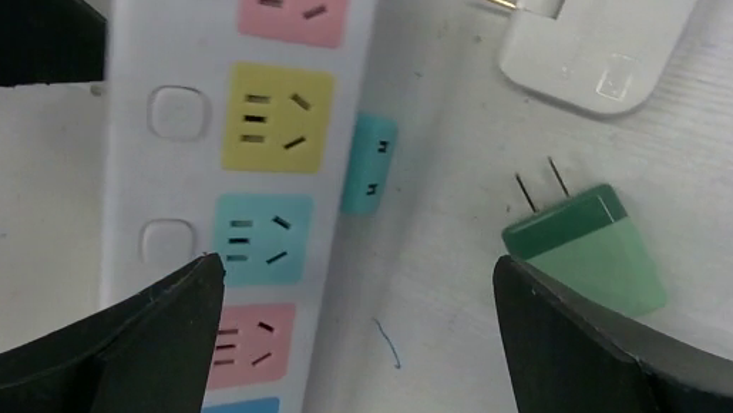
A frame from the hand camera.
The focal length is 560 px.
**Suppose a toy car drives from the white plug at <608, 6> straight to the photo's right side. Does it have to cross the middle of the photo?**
no

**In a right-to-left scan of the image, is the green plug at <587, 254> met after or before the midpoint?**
before

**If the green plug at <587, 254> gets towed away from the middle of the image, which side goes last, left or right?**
left

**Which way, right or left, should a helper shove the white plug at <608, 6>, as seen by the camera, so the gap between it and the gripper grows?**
right

